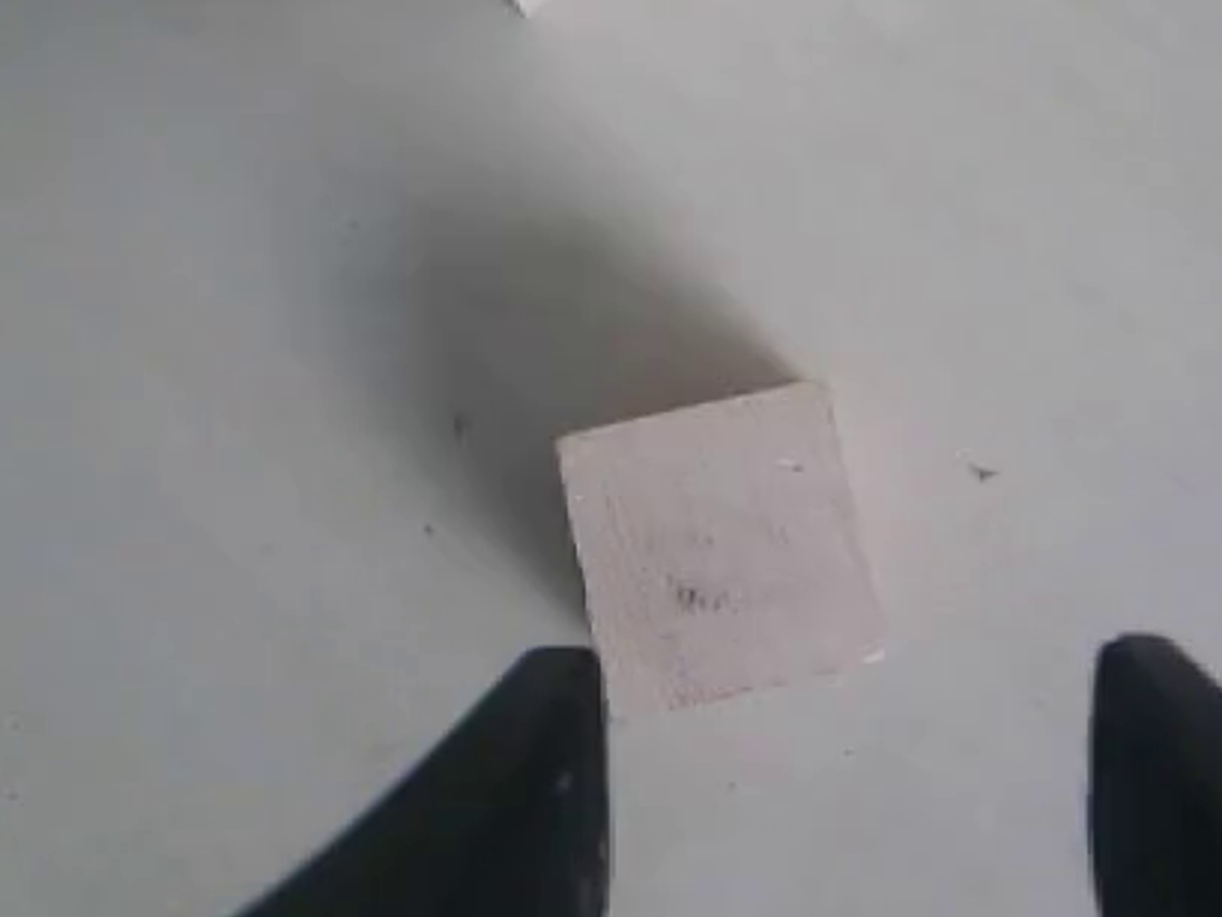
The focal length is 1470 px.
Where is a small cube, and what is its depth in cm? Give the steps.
Location: (712, 512)
Opposite edges: (688, 411), (751, 688)
Span in the image = √((751 − 688)² + (688 − 411)²) = 284 px
True span ≈ 3.9 cm
Depth = focal length × true span ÷ span in the image = 1470 × 3.9 ÷ 284 = 20.2 cm
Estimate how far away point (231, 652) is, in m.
0.237
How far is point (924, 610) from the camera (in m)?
0.242
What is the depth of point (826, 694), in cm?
24.0
